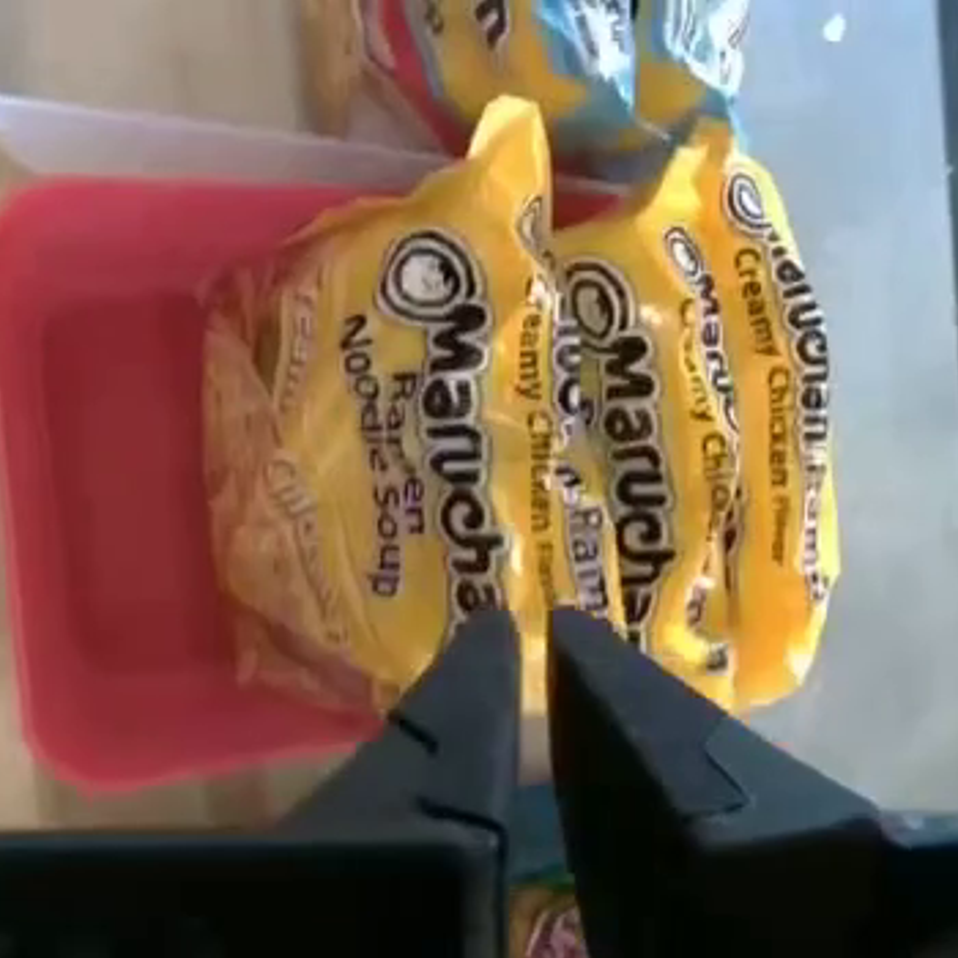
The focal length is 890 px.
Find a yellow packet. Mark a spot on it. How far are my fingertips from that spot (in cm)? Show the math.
Where the fingertips would meet: at (547, 641), depth ≈ 10.9 cm
Yellow packet: at (636, 255), depth ≈ 18.8 cm
Ahead = object depth − fingertip depth = 18.8 − 10.9 = 7.9 cm
Right of the fingertips ≈ 2.6 cm
Down from the fingertips ≈ -6.8 cm
Distance = √(ahead² + right² + down²) = √(7.9² + 2.6² + (-6.8)²) = 10.7 cm
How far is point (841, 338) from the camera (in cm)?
144.8
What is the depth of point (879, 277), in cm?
148.1
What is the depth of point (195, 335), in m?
0.247
